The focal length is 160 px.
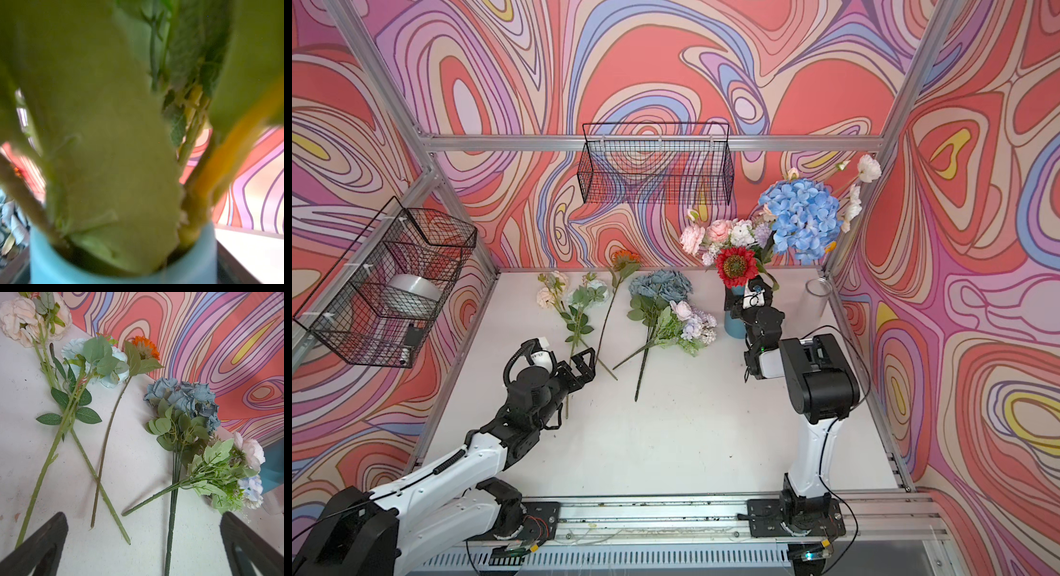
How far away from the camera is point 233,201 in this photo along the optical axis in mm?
386

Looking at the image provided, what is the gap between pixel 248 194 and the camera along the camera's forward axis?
0.38 metres

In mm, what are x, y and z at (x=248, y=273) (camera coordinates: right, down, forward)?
(42, 49, 69)

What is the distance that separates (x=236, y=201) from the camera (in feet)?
1.26

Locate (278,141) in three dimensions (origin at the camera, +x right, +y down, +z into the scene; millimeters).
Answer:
(265, -1, 344)

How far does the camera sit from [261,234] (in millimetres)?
377

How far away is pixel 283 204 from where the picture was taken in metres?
0.38

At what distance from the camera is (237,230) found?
0.38 meters

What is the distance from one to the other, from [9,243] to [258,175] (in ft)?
1.49

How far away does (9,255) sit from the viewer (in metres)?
0.18

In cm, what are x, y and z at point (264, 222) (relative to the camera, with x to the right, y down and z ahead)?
(27.6, 17.1, 39.6)

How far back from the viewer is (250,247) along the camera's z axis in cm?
33.4

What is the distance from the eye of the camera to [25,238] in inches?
7.68
